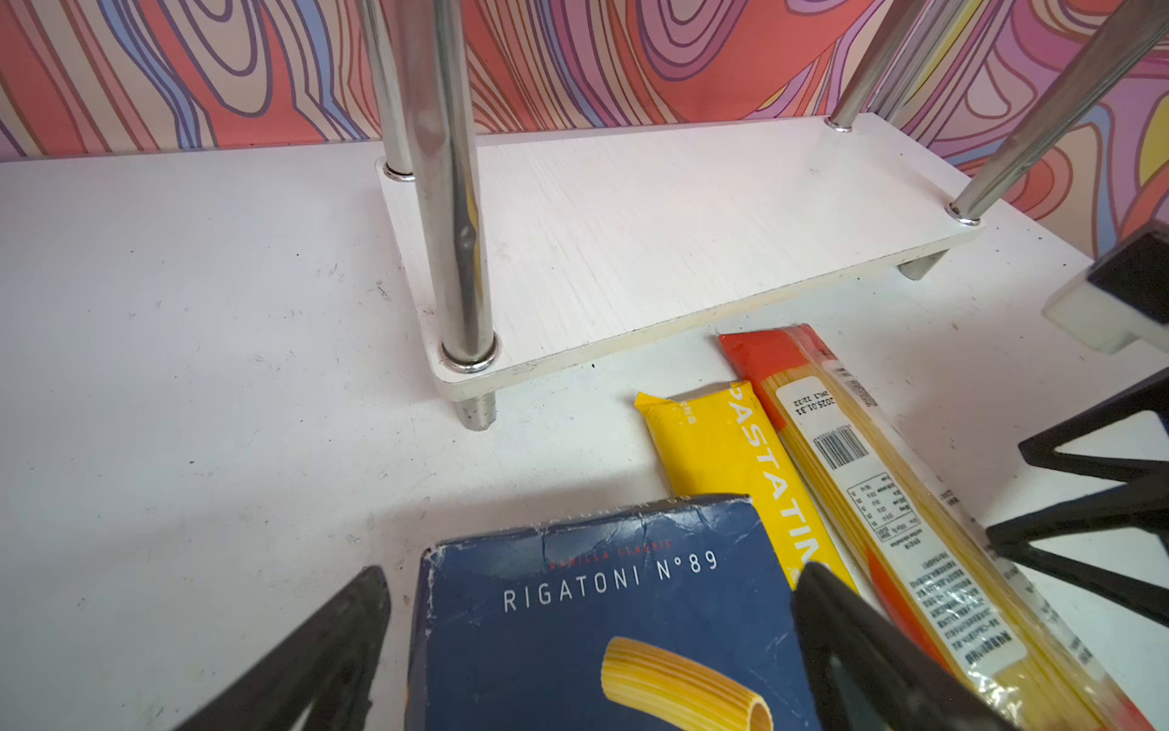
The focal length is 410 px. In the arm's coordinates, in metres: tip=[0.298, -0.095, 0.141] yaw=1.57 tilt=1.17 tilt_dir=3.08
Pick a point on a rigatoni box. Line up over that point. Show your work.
Rigatoni box: pixel (601, 632)
Going straight down, the gripper lands at: (557, 639)
Offset right in the image ≈ 0.016 m
Offset up in the image ≈ 0.002 m
Image right, in the arm's axes = (cos(yaw), sin(yaw)) = (cos(1.57), sin(1.57)) = (0.001, 1.000)
Image up, in the arm's axes = (-sin(yaw), cos(yaw)) = (-1.000, 0.001)
Move = offset right × image right + offset up × image up = 0.016 × (0.001, 1.000) + 0.002 × (-1.000, 0.001) = (-0.002, 0.016) m
Goal = tip + move = (0.298, -0.095) + (-0.002, 0.016) = (0.296, -0.079) m
Length of the move = √((-0.002)² + 0.016²) = 0.016 m
Already lined up (within 0.02 m)? 0.016 < 0.02, so yes
